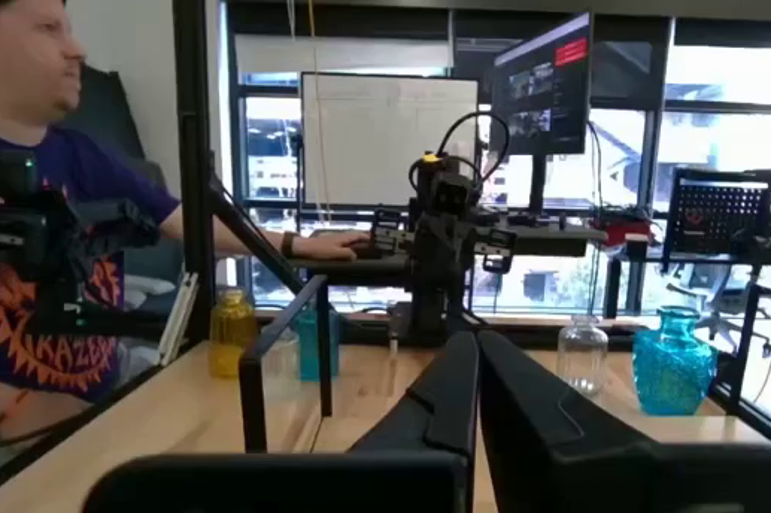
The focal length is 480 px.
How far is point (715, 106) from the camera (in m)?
3.58
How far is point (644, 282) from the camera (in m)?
3.33
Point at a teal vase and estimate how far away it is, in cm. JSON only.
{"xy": [676, 360], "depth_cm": 53.3}
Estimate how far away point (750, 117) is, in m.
3.61
